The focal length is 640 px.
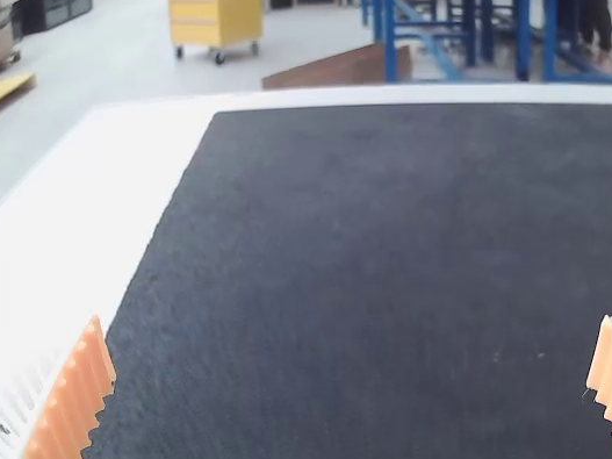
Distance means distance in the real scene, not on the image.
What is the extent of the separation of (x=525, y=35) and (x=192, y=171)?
98.25 inches

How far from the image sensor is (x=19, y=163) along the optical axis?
3011 millimetres

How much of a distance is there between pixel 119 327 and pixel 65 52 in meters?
5.910

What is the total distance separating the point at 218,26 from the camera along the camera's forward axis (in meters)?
4.322

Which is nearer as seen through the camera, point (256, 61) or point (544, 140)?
point (544, 140)

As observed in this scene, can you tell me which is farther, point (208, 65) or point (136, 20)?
point (136, 20)

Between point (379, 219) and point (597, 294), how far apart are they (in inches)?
8.92

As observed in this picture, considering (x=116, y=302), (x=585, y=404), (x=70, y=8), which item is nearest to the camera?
(x=585, y=404)

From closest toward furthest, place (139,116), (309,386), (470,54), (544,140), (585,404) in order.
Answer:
(585,404), (309,386), (544,140), (139,116), (470,54)

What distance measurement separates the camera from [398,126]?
0.856m

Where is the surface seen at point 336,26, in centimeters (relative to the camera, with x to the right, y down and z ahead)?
(24.5, -177.9, 538.3)

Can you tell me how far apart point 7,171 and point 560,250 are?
299.4 centimetres

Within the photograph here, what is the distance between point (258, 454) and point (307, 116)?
629mm

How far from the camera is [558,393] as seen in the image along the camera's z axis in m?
0.376

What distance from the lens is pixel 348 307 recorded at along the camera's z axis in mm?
487

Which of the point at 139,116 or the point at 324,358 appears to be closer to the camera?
the point at 324,358

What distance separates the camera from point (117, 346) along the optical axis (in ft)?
1.495

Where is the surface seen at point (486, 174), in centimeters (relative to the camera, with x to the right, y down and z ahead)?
(20.0, -6.1, 69.3)

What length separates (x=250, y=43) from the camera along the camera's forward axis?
16.206 feet

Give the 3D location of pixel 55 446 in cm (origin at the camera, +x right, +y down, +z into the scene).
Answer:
(-4.6, 3.8, 9.9)

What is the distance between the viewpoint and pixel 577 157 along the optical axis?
2.394 feet

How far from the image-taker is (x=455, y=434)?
357 millimetres

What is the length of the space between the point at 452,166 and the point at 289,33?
188.49 inches
